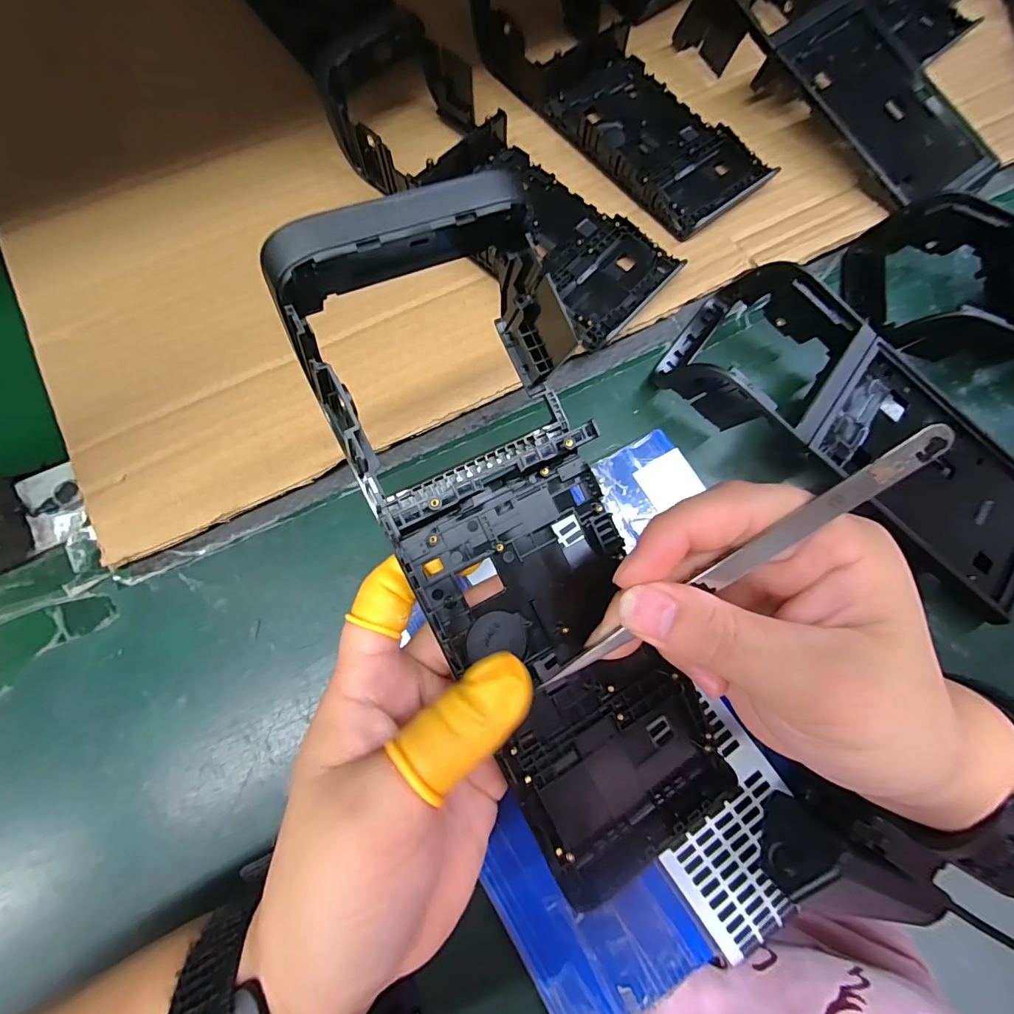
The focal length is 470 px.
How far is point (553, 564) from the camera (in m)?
0.134
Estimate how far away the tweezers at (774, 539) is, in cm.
13.7
